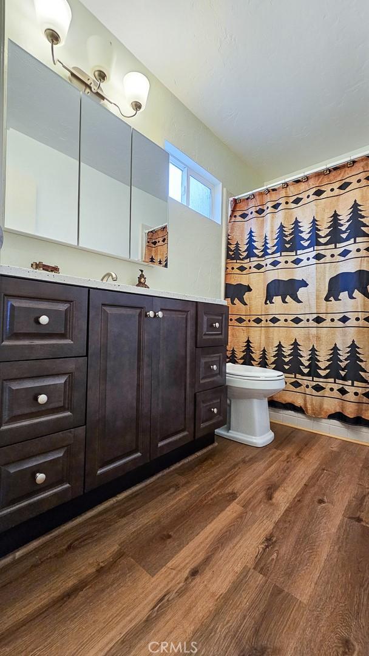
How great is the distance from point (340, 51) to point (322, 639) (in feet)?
8.23

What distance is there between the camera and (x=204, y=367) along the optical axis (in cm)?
154

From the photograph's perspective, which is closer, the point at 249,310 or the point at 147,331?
the point at 147,331

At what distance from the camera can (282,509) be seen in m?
1.15

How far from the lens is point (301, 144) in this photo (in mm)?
2287

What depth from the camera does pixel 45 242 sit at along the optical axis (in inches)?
51.3

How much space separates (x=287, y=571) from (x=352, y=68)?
2.50m

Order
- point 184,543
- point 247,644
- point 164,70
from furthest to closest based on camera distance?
1. point 164,70
2. point 184,543
3. point 247,644

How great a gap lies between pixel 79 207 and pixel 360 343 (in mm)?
1859

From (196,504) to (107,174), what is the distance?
1649 millimetres

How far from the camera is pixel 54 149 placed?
1.31 meters

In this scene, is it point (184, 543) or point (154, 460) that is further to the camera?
point (154, 460)

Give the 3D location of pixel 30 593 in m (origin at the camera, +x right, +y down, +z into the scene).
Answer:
(-0.42, 0.72, 0.77)

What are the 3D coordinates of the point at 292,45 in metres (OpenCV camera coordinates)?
(0.60, -1.55, 1.55)

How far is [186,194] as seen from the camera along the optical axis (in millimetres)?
2109

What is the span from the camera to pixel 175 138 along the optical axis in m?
1.91

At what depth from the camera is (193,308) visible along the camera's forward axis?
1.46 metres

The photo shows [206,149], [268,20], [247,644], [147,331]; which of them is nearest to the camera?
[247,644]

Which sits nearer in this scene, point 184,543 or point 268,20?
point 184,543

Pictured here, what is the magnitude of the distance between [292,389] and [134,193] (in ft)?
5.65

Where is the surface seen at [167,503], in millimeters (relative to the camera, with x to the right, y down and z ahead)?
(-72, 724, 1167)

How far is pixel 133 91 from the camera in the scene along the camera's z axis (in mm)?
1532

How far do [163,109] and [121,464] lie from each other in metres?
2.09
